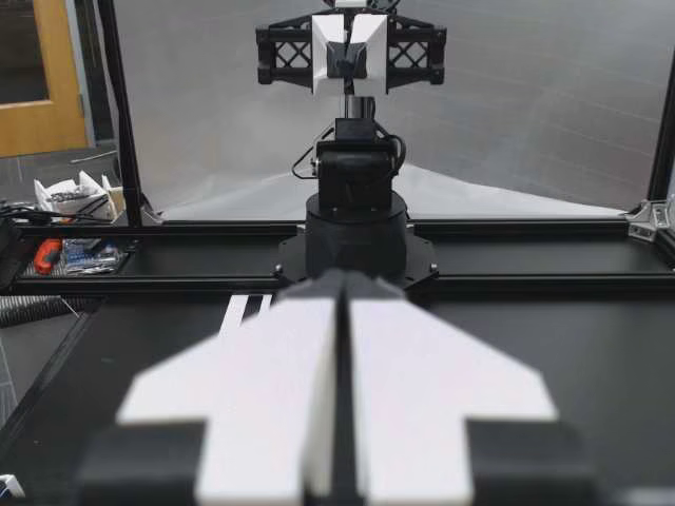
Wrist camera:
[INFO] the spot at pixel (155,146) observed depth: 97.2 cm.
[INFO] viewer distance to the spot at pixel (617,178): 98.4 cm.
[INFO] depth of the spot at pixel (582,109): 96.3 cm.
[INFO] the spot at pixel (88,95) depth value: 259.5 cm.
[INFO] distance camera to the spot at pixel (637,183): 97.5 cm.
